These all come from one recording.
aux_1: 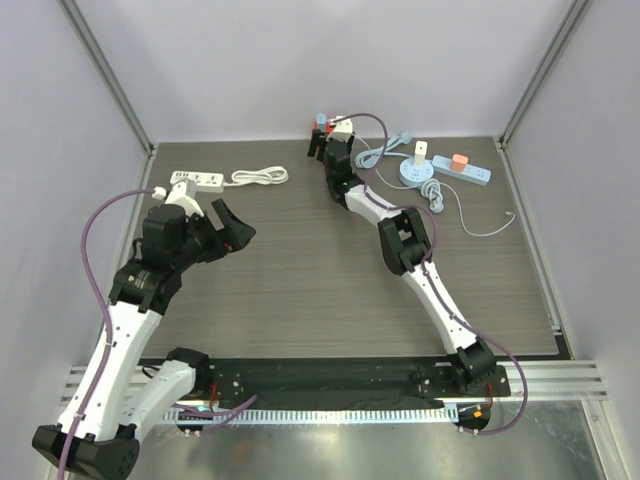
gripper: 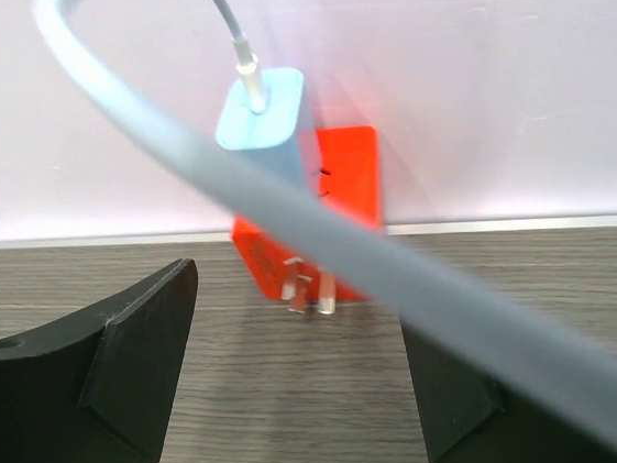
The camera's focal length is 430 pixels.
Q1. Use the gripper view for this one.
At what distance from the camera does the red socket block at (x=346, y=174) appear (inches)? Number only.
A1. 6.7

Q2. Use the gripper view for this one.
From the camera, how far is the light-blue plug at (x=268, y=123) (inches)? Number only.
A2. 5.2

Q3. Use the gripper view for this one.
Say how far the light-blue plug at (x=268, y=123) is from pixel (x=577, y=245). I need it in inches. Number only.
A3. 6.2

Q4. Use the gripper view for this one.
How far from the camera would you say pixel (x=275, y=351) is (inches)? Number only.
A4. 7.7

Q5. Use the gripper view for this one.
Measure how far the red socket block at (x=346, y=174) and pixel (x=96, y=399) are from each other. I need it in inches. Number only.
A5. 4.7

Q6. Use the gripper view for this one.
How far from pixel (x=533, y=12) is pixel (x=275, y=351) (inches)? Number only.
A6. 6.6

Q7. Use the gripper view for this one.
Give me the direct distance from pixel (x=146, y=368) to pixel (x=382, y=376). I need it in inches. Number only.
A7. 4.2

